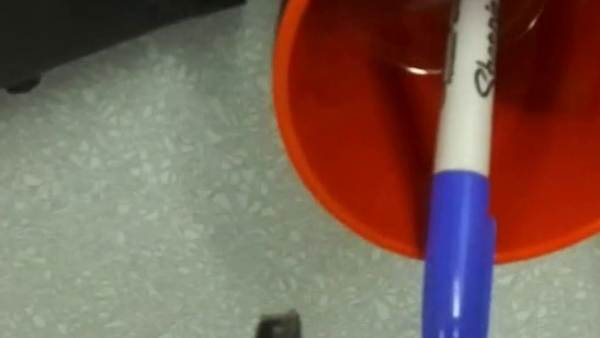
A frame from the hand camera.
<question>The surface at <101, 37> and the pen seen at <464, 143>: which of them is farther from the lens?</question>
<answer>surface at <101, 37></answer>
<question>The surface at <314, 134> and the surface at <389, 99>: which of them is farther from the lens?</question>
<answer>surface at <389, 99></answer>
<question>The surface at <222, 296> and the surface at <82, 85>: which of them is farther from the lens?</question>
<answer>surface at <222, 296></answer>
